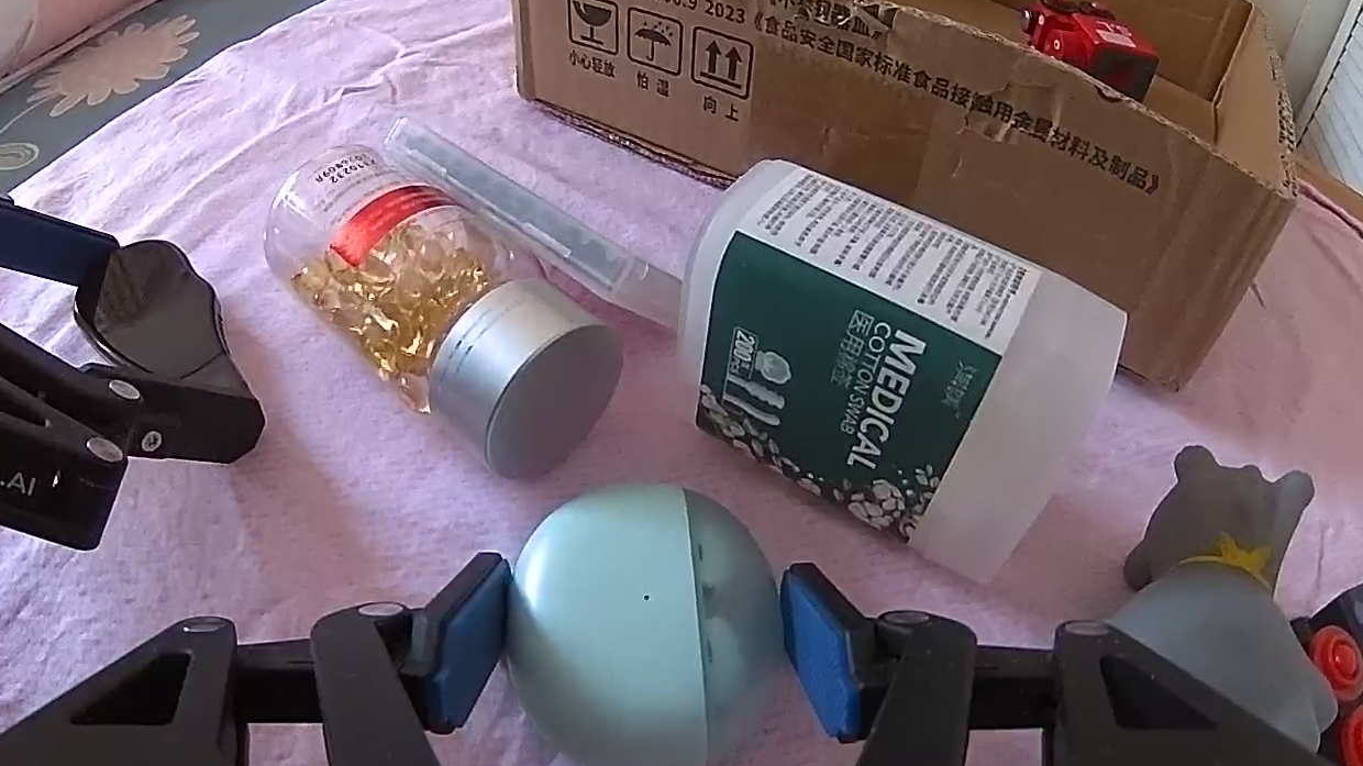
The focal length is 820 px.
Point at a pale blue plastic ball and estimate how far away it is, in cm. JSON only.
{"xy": [640, 630], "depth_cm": 12.0}
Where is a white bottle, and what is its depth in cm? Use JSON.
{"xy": [898, 393], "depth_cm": 14.6}
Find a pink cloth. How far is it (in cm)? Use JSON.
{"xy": [1283, 426], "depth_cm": 20.7}
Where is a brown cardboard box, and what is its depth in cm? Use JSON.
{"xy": [898, 108], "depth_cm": 20.7}
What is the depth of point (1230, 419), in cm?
20.8
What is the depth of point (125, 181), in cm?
26.2
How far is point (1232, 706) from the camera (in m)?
0.064
